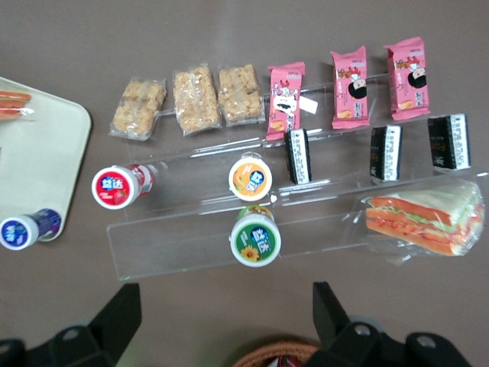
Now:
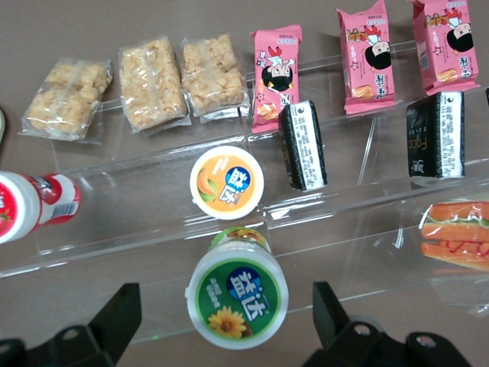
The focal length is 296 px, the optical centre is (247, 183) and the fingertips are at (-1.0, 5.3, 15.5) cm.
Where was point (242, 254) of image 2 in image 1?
[258, 220]
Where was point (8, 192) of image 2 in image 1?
[125, 179]
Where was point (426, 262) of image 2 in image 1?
[367, 231]
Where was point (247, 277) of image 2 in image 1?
[260, 232]
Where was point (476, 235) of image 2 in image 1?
[391, 216]
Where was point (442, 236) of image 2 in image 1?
[375, 216]
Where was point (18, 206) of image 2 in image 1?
[130, 187]
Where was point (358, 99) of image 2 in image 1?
[341, 118]
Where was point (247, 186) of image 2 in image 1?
[262, 182]
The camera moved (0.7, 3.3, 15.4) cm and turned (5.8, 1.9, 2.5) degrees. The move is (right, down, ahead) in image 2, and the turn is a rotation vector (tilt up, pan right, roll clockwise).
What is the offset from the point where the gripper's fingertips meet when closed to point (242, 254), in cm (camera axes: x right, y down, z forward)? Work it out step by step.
In image 1: (258, 220)
Lens distortion: small
Without the rotation = (258, 220) rotated by (-5.8, -1.9, -2.5) degrees = (251, 251)
Disparity in x = 251 - 242 = 9 px, too small to triangulate
Depth ≈ 15.8 cm
Right of the camera = (x - centre x) · depth / focal length = (242 - 247) · 15.8 / 296 = -0.3 cm
Down from the camera = (y - centre y) · depth / focal length = (254 - 183) · 15.8 / 296 = 3.8 cm
From the fingertips = (right, down, depth) - fingertips = (-0.3, 3.8, 15.8) - (-1.0, 5.3, 15.5) = (0.7, -1.5, 0.3) cm
Would closing now pinch that exact spot? maybe
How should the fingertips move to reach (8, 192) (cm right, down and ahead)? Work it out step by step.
In image 1: (125, 179)
Lens distortion: small
Without the rotation = (125, 179) rotated by (-5.8, -1.9, -2.5) degrees = (113, 215)
Disparity in x = 113 - 8 = 105 px
Pixels from centre = 113 - 247 = -134 px
Depth = (focal length · move right - pixels from centre · move ahead) / disparity = (296 · 0.7 - (-134) · 15.4) / 105 = (207.2 - (-2063.6)) / 105 = 2270.8 / 105 = 21.6 cm
Right of the camera ≈ -17.7 cm
Down from the camera ≈ 0.6 cm
From the fingertips = (right, down, depth) - fingertips = (-17.7, 0.6, 21.6) - (-1.0, 5.3, 15.5) = (-16.7, -4.7, 6.1) cm
Would closing now pinch that exact spot? no
